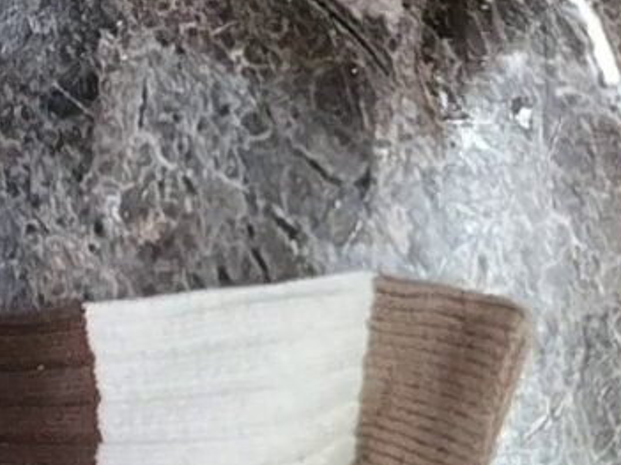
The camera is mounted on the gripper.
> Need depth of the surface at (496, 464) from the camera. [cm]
It's 9.8 cm away.
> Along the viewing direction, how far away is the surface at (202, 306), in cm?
9.2 cm from the camera.
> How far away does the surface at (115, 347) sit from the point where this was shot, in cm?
Roughly 8.9 cm from the viewpoint.
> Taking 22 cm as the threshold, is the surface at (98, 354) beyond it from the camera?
Nope.
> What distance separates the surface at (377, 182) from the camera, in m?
Roughly 0.103 m from the viewpoint.
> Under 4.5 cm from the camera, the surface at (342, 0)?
Nope.
